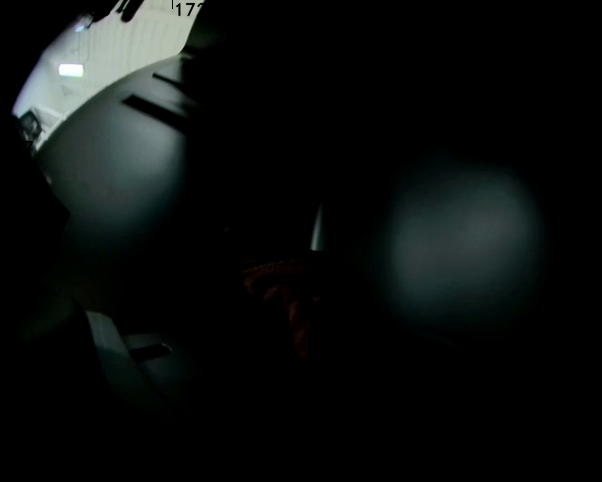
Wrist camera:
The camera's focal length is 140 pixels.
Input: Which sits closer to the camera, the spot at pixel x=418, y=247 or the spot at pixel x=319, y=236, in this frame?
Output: the spot at pixel x=418, y=247
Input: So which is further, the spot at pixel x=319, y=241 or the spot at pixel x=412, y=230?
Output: the spot at pixel x=319, y=241
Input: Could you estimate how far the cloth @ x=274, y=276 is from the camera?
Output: 0.10 m
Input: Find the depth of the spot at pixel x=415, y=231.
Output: 0.09 m
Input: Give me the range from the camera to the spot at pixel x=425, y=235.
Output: 0.08 m
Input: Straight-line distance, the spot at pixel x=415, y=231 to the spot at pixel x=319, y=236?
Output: 0.09 m
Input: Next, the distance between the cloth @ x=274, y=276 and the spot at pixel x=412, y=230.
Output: 0.11 m
